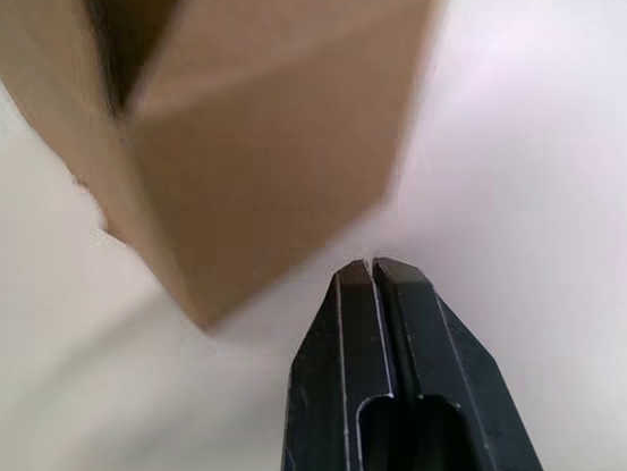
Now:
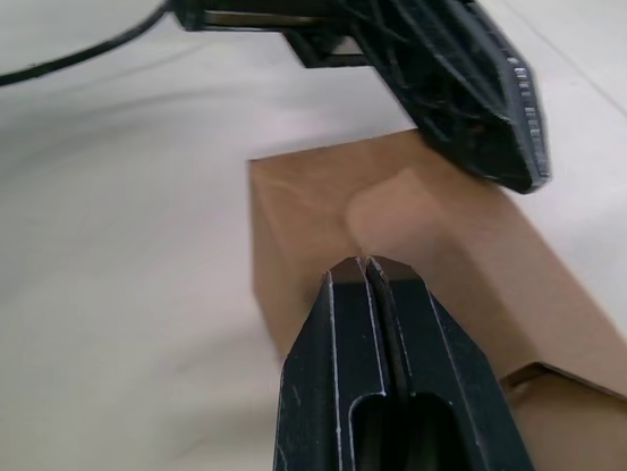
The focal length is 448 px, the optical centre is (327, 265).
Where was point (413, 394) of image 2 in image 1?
on the gripper
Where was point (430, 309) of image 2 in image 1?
on the gripper
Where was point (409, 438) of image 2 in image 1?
on the gripper
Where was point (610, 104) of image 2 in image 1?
out of view
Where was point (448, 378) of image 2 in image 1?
on the gripper
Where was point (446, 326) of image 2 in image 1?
on the gripper
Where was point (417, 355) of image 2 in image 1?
on the gripper
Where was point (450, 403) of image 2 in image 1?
on the gripper
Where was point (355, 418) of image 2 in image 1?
on the gripper
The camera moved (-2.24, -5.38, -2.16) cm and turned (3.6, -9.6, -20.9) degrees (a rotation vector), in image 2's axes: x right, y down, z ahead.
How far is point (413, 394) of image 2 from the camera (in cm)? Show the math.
In image 1: it moves with the camera, so can't triangulate
Estimated depth ≈ 6.0 cm
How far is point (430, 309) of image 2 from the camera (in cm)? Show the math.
In image 1: it moves with the camera, so can't triangulate
Estimated depth ≈ 7.4 cm
